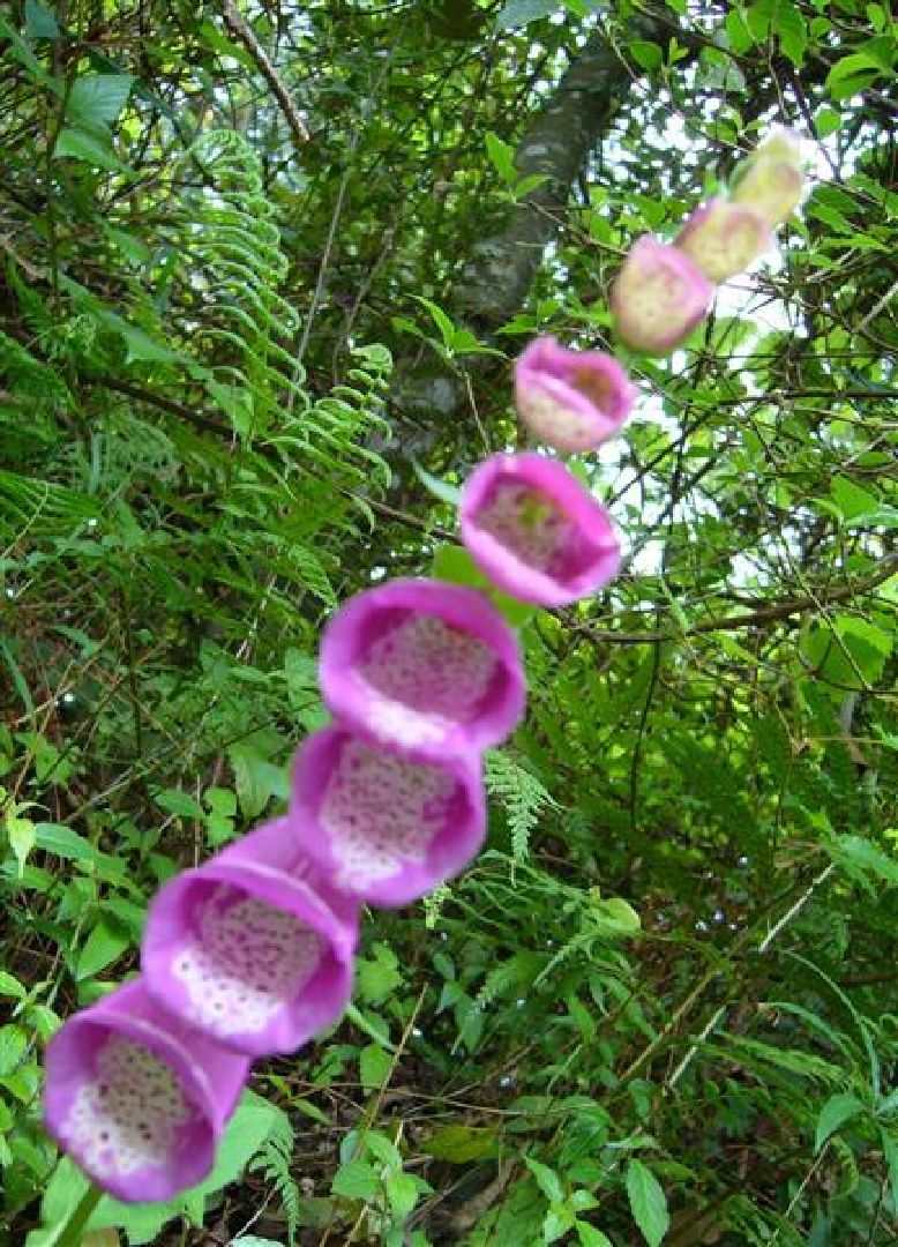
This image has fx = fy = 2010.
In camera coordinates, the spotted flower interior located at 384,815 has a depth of 307 mm.
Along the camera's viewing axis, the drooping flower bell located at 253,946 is 308 mm out.
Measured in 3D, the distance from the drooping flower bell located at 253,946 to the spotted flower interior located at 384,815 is 28 mm.
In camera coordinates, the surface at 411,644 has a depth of 311 mm.
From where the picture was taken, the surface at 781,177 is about 327 mm away.
